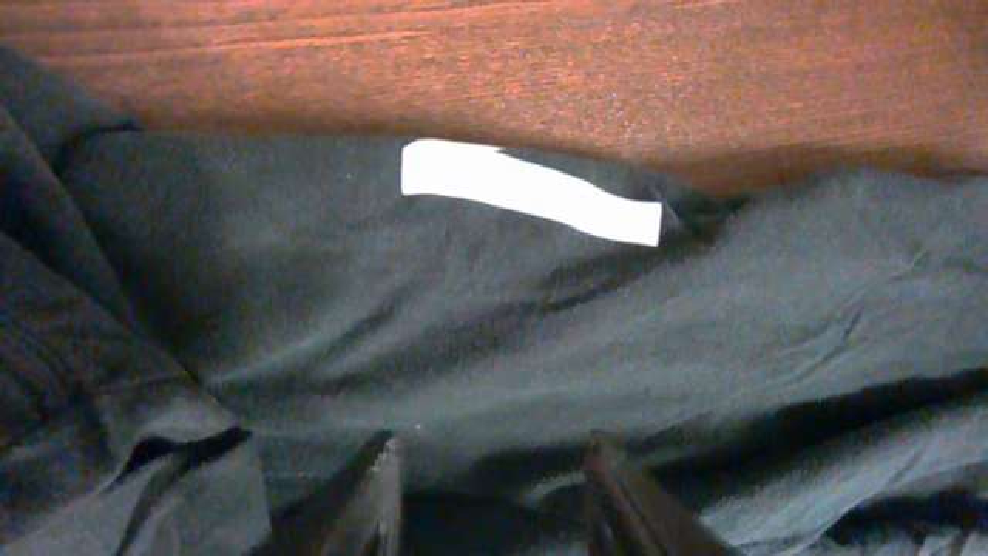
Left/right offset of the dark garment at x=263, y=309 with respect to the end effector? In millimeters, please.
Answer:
68 mm to the left.
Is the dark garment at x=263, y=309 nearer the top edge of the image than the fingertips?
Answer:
Yes.
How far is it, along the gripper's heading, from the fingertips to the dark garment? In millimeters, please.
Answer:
58 mm.
